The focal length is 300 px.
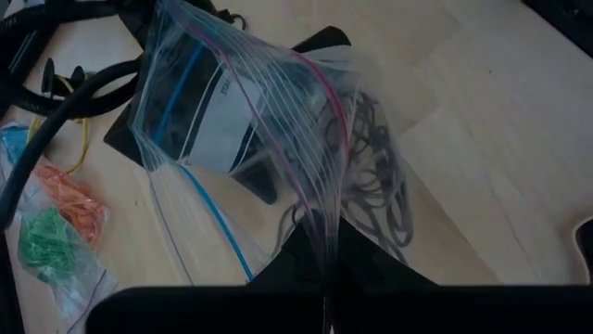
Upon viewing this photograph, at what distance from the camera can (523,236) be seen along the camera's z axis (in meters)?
0.183

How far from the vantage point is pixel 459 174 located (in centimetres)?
20.2

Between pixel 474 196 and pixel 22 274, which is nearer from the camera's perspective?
pixel 474 196

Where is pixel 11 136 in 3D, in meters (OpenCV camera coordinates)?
(-0.441, -0.051, 0.456)

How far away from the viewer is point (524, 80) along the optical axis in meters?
0.188

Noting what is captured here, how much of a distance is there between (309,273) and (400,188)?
0.170 metres

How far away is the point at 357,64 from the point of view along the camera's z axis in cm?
23.9

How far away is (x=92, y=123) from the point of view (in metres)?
0.410

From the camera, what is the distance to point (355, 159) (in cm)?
23.2

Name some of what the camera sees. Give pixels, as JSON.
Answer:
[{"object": "clear bag", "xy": [250, 121]}]

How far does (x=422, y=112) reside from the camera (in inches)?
8.47

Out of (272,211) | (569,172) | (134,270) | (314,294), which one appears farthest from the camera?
(134,270)

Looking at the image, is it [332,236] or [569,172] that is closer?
[332,236]

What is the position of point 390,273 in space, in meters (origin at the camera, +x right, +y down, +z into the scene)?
(0.019, 0.021, 0.062)

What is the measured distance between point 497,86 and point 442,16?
6.4 centimetres

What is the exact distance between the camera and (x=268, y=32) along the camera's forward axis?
11.13 inches

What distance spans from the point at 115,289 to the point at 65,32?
398mm

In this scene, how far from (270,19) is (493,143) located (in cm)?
21.7
